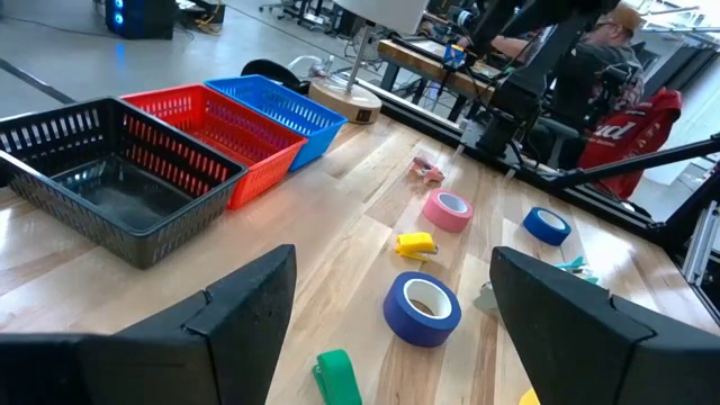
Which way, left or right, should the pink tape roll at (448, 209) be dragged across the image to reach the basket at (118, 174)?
left

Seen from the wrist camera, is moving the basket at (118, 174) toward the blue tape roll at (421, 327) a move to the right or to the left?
right

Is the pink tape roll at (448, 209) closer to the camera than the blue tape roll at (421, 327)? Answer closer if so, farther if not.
farther

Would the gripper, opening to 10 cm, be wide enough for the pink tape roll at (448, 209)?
yes

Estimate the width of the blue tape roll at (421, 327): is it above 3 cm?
yes

